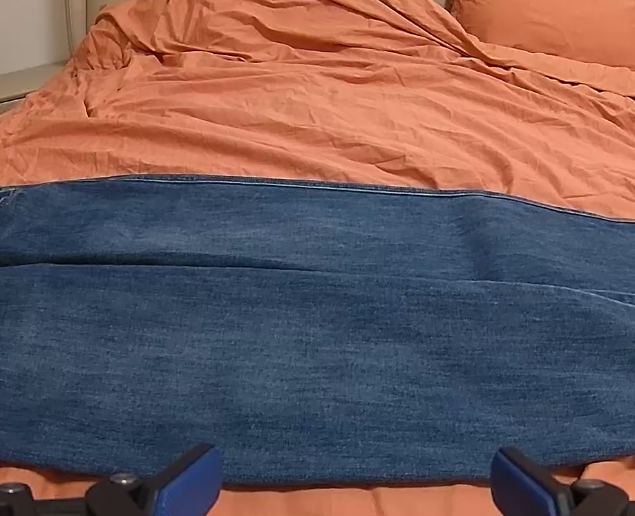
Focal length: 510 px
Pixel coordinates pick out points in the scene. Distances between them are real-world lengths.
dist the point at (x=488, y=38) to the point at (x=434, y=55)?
approx 28 cm

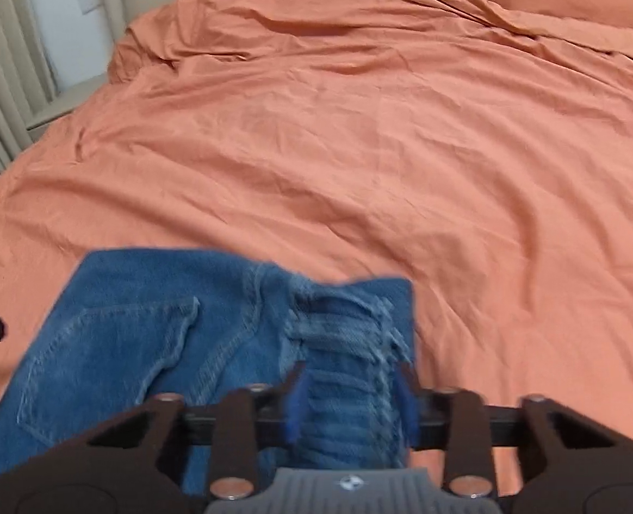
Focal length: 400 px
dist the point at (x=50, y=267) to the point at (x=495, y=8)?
approx 92 cm

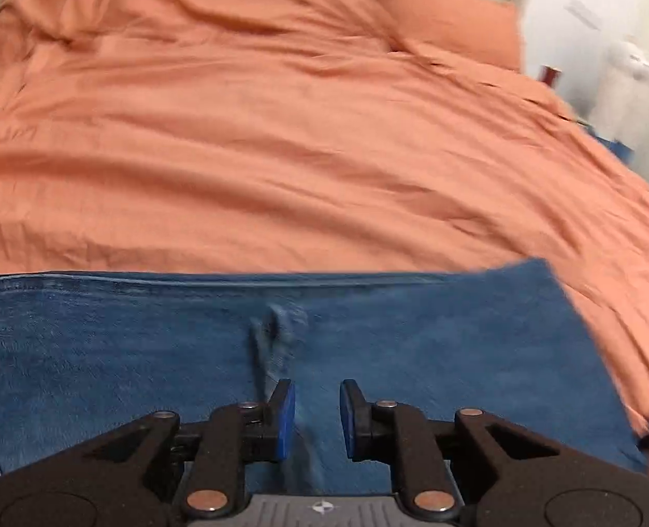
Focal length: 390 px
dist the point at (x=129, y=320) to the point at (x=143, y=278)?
approx 3 cm

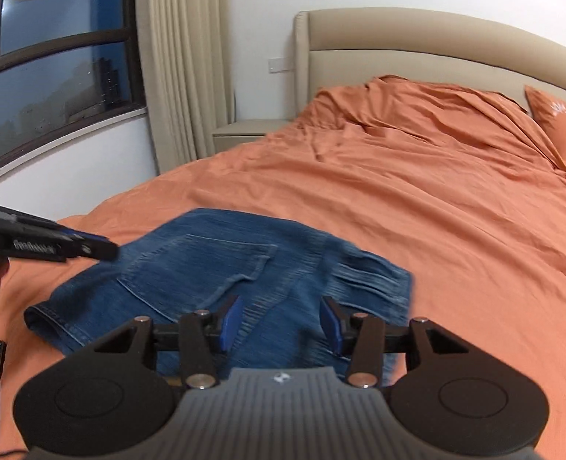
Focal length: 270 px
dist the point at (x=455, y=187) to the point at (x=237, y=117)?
approx 158 cm

